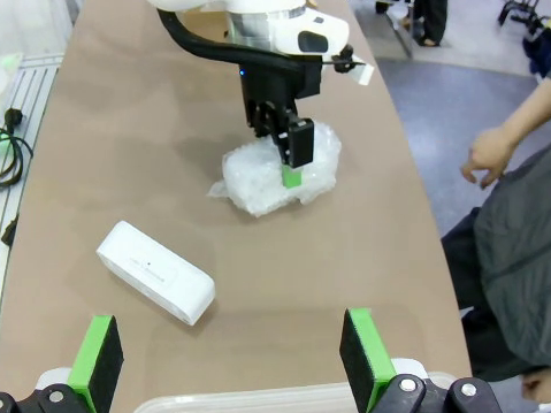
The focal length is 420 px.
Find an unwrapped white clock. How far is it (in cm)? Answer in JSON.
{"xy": [157, 270], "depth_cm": 43.9}
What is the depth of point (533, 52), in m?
2.338
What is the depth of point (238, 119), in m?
0.652
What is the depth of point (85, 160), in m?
0.605
